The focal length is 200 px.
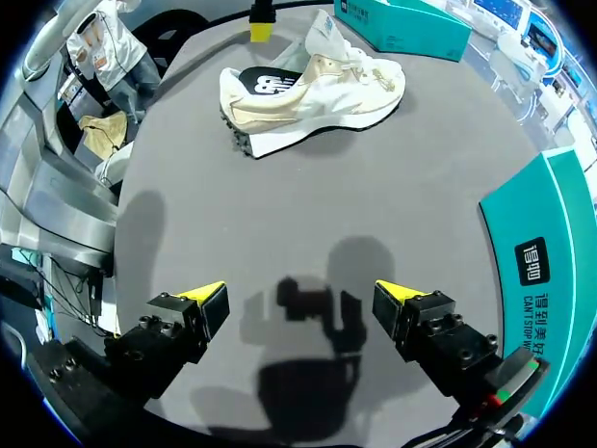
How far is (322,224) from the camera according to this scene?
0.760 feet

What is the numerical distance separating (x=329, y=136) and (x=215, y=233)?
0.203 meters

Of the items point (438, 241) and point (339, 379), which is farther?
point (438, 241)

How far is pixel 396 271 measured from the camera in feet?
0.674

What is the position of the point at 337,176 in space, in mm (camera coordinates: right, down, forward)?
(49, -59, 246)

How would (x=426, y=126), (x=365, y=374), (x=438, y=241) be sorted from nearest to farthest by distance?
(x=365, y=374), (x=438, y=241), (x=426, y=126)

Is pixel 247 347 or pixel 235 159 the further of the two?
pixel 235 159

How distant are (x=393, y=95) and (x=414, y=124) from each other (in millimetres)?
59

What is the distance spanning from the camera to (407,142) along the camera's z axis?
0.249 m

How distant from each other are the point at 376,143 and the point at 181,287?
331 millimetres

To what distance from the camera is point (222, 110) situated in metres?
0.208

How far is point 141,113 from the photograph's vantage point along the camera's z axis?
3.010 ft

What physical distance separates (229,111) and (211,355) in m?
0.299

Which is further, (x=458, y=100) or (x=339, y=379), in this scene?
(x=458, y=100)

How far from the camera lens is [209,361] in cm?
19.6

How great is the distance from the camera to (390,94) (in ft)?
0.762

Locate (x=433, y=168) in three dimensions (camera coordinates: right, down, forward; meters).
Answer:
(0.191, -0.076, 0.233)

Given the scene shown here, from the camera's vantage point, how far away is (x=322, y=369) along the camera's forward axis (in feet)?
0.602

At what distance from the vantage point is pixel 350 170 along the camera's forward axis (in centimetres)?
24.7

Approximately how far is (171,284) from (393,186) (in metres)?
0.319

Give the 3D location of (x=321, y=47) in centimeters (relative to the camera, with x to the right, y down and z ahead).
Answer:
(2.4, -19.3, 16.1)

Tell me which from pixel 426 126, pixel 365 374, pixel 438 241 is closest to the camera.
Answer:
pixel 365 374

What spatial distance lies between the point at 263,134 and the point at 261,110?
0.137 ft
